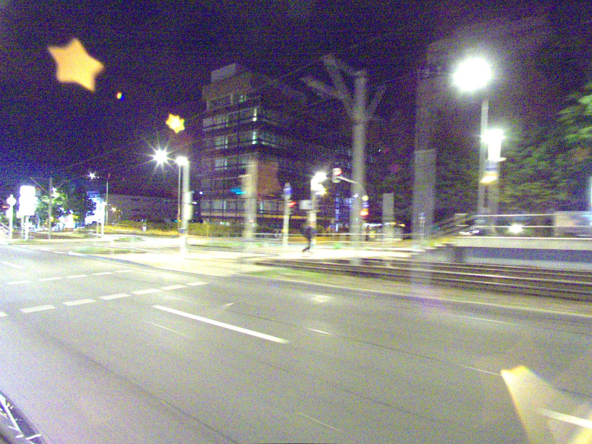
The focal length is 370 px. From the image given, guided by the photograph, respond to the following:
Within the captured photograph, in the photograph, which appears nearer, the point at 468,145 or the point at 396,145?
the point at 468,145

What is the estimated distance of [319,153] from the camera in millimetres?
74802

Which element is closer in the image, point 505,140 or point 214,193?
point 505,140

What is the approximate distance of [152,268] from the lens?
41.0 ft

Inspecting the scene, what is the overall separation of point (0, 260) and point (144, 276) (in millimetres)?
9882

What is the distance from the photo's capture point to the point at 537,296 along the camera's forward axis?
24.9ft

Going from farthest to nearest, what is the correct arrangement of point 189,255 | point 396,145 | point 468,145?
point 396,145 > point 468,145 > point 189,255

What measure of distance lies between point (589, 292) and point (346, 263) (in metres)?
9.01

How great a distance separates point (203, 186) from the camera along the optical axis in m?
71.4

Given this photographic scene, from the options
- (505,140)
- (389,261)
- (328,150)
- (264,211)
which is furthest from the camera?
(328,150)

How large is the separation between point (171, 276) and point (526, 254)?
12434mm

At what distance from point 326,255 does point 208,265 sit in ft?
23.1

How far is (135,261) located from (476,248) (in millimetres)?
13241

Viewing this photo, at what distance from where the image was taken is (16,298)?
7.51m

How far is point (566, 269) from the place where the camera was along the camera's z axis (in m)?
12.7

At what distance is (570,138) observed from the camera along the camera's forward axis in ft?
87.1

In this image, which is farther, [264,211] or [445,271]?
[264,211]

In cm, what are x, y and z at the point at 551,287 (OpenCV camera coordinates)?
(615, 153, 891)

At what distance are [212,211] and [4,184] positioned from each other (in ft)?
122

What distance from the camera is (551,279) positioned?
32.7 ft

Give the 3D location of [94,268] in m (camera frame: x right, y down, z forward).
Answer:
(-6.80, 1.54, 12.50)

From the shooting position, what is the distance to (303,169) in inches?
2766

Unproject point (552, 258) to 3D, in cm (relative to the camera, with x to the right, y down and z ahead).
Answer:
(908, 124, 1304)
